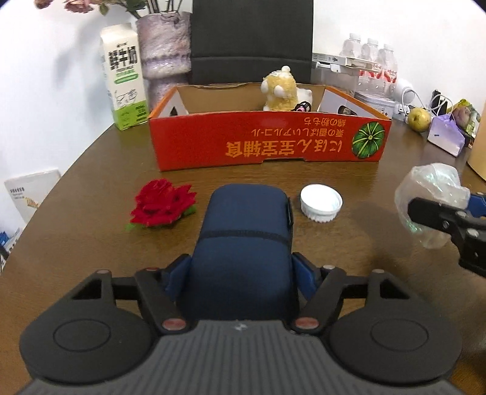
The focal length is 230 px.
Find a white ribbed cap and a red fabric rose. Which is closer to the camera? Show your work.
White ribbed cap: at (321, 201), depth ≈ 20.1 cm
Red fabric rose: at (164, 201), depth ≈ 17.7 cm
Depths: 17.7 < 20.1
Answer: red fabric rose
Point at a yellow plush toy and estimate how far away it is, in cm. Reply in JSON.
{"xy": [279, 90], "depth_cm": 33.3}
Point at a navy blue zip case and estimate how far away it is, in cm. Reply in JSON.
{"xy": [246, 230], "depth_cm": 14.7}
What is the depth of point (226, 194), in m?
0.18
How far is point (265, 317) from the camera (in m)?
0.11
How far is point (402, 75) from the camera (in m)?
0.50
